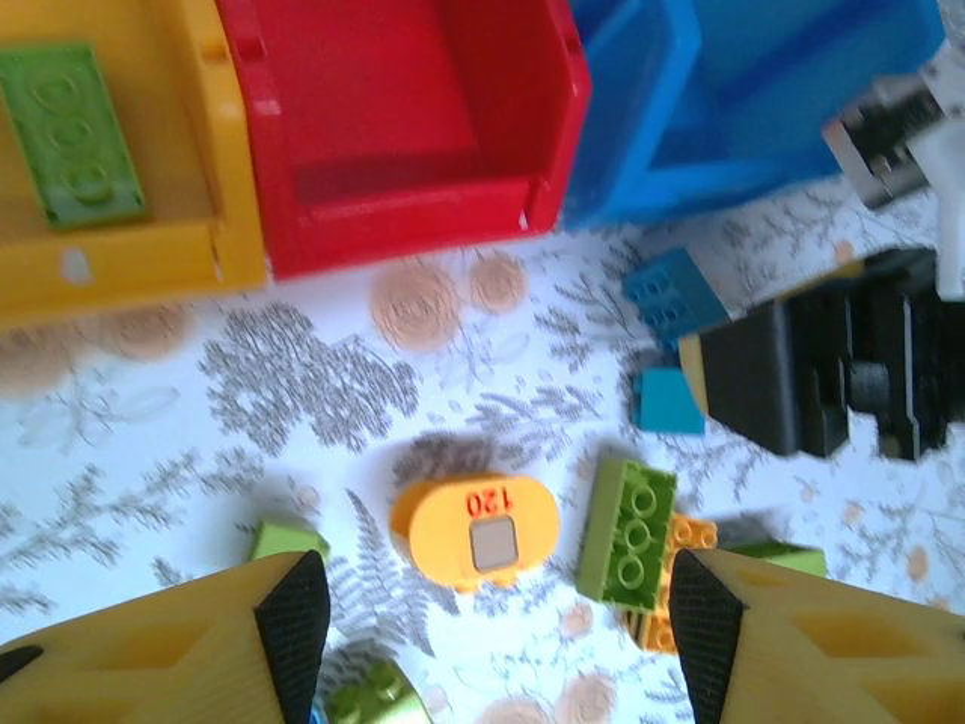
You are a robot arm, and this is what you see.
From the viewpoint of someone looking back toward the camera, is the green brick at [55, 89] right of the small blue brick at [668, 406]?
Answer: yes
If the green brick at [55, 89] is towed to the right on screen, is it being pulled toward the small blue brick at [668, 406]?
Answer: yes
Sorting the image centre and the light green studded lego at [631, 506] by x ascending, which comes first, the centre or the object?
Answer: the centre
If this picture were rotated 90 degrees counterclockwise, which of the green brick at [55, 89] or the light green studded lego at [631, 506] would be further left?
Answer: the green brick
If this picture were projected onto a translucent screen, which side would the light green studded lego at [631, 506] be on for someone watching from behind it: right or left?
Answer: left
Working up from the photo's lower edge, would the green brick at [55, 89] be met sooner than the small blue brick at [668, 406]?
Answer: no
